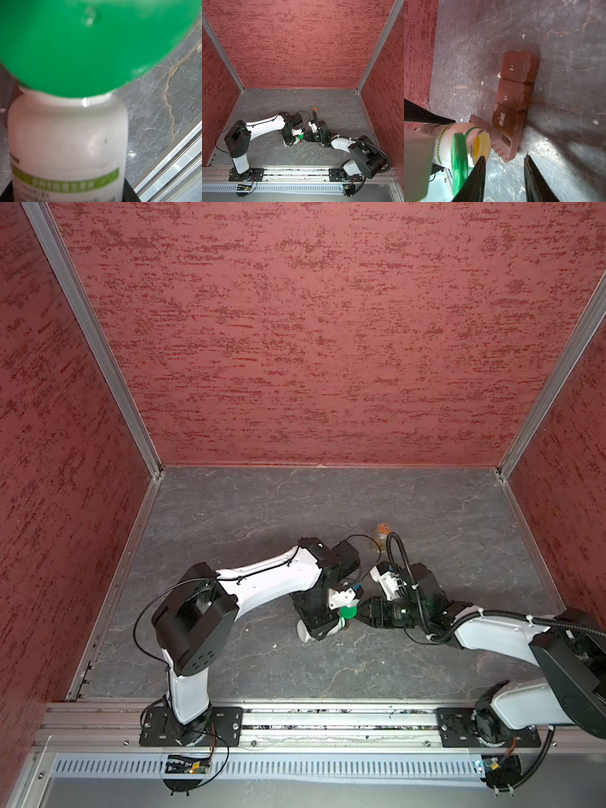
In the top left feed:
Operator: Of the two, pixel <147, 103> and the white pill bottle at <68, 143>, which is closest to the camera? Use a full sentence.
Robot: Of pixel <147, 103> and the white pill bottle at <68, 143>, nearest the camera position is the white pill bottle at <68, 143>.
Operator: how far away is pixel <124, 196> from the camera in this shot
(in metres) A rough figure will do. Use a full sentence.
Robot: Measured from the camera, pixel <124, 196> is 0.08 m away.
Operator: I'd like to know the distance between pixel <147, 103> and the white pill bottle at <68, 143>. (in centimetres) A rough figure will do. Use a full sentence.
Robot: The distance separating pixel <147, 103> and the white pill bottle at <68, 143> is roughly 12 cm.
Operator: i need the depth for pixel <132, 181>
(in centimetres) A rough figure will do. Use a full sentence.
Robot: Measured from the camera, pixel <132, 181> is 23 cm away.
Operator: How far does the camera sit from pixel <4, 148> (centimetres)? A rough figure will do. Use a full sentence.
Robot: The z-distance from the camera to pixel <4, 148> is 14 cm.
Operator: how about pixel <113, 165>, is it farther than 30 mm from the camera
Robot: Yes.
